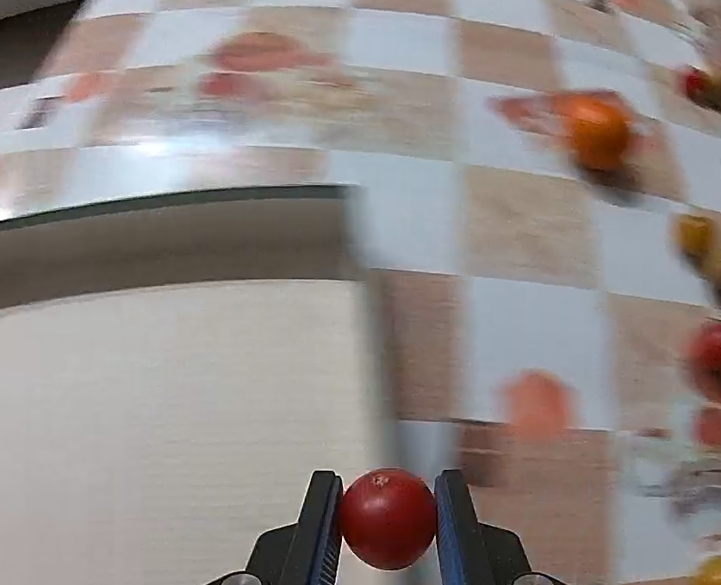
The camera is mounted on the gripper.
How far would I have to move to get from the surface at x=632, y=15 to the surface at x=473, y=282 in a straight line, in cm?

29.1cm

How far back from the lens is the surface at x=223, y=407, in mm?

190mm

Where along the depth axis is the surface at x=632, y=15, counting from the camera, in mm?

333mm

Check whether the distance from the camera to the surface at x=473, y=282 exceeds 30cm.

no

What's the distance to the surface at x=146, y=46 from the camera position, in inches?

11.3in

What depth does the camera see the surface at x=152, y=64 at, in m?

0.279m

